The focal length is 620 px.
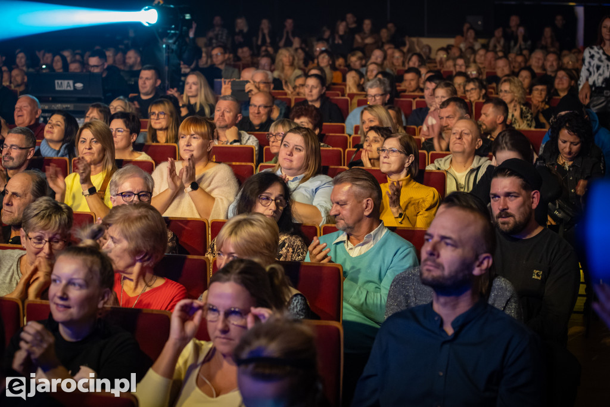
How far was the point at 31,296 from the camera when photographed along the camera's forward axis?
2258mm

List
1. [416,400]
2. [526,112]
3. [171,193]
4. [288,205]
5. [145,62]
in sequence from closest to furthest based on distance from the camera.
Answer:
[416,400], [288,205], [171,193], [526,112], [145,62]

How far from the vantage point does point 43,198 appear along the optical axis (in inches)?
94.3

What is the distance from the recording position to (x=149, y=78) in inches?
244

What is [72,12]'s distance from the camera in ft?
33.0

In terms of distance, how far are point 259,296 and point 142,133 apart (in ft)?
12.3

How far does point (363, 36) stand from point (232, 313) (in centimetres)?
1015

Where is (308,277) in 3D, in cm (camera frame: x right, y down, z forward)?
(1, 27, 222)

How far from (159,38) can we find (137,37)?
3641 mm

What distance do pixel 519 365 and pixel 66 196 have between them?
9.64 ft

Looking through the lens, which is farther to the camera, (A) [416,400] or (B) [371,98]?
(B) [371,98]

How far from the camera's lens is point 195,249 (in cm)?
292

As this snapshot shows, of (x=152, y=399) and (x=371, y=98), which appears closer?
(x=152, y=399)

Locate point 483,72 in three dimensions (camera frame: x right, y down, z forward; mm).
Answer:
(2638, -1938, 9117)

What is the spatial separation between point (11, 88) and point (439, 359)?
24.4 feet

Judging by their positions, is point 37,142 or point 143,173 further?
point 37,142

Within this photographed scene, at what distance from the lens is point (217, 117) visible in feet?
15.8

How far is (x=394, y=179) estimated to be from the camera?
11.3ft

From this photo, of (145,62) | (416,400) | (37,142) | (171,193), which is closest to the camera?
(416,400)

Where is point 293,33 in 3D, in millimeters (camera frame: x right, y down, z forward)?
(-239, -3495, 12695)

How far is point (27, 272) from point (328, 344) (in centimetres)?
132

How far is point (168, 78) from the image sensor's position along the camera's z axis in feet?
24.1

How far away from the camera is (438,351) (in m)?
1.56
